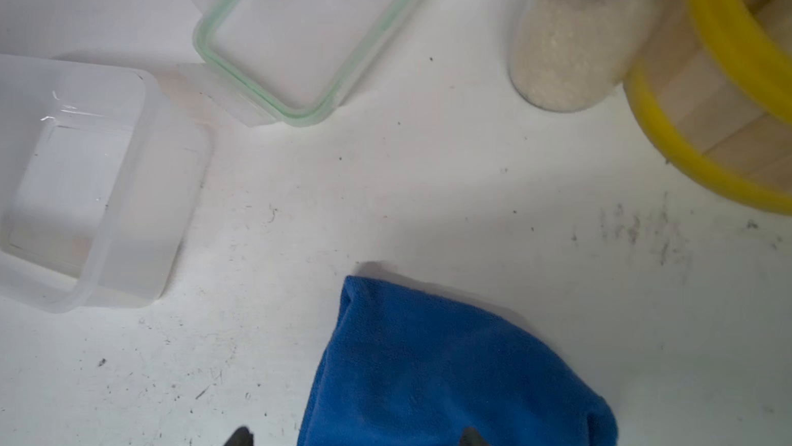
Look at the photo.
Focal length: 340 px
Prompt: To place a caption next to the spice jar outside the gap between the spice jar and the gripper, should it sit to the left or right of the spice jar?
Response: right

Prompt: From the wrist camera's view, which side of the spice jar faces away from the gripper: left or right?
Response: right

